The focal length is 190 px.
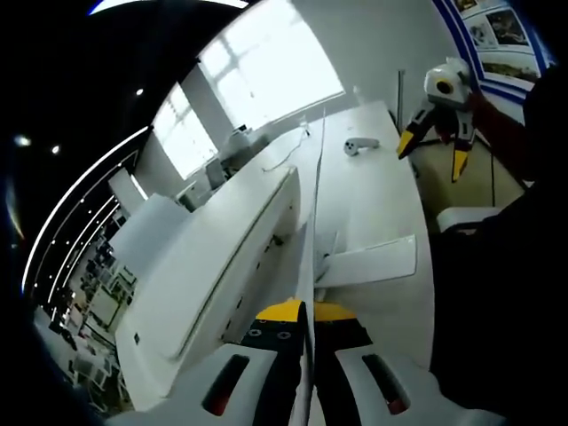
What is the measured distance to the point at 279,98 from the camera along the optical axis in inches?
85.22

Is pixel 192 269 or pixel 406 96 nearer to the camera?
pixel 192 269

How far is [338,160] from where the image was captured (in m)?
0.644

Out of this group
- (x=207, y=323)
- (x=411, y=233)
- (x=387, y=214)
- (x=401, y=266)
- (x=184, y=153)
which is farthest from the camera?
(x=184, y=153)

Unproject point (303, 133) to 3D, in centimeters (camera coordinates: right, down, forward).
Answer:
(2.3, -63.2, 137.4)

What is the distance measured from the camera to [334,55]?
1559 millimetres

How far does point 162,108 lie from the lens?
8.614 feet

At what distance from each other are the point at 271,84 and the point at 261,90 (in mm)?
175

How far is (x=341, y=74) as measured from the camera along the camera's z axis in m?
1.704

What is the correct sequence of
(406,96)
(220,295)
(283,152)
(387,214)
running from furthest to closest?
(406,96) > (283,152) > (387,214) > (220,295)

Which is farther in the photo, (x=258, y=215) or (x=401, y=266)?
(x=258, y=215)

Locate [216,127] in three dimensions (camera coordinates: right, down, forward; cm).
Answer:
(-141.6, -146.1, 268.1)

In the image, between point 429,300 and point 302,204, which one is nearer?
point 429,300

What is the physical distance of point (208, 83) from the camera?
2177mm

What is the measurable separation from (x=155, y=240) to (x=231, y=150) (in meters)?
2.279

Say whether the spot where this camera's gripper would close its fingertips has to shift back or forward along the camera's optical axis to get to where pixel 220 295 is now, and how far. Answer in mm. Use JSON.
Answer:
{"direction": "forward", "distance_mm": 44}

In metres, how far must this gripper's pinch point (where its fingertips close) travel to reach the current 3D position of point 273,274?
0.214

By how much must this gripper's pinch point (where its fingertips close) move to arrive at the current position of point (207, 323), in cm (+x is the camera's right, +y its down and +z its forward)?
(-9.0, 5.8, 2.0)

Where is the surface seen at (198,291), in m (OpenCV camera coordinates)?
(-0.108, 0.082, 0.164)

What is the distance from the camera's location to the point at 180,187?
12.902 ft

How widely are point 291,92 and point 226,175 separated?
1.528 metres

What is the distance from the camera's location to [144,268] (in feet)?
0.965

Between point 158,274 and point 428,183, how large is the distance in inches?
72.76

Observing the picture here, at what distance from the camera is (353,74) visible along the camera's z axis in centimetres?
166.2

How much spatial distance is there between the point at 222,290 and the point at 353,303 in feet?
0.571

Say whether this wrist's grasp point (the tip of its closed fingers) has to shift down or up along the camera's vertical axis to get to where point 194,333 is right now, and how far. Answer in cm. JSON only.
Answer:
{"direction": "down", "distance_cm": 6.1}

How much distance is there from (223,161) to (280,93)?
4.145 feet
